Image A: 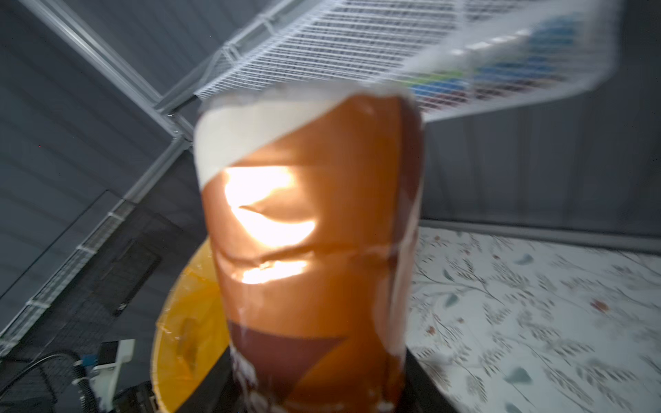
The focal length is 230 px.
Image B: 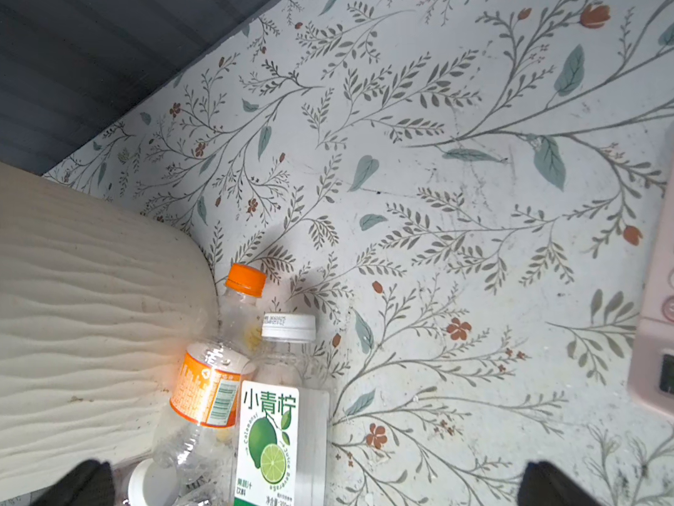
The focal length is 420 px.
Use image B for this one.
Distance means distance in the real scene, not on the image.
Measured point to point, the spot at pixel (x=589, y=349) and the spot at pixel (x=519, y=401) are 4.7 centimetres apart.
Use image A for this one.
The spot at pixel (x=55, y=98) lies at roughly 51.9 centimetres from the camera.
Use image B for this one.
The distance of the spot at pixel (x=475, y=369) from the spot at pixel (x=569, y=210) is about 10.7 centimetres.
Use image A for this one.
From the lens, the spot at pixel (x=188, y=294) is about 36.4 centimetres away.
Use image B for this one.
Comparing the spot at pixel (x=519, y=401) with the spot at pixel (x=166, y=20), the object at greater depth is the spot at pixel (x=166, y=20).
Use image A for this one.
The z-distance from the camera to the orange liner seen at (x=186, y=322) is 34.6 centimetres.
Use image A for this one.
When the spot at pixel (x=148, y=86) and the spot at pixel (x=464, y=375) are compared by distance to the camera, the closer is the spot at pixel (x=464, y=375).
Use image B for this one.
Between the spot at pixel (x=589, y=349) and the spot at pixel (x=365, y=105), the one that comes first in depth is the spot at pixel (x=589, y=349).
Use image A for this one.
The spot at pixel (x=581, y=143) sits 28.3 centimetres from the camera.
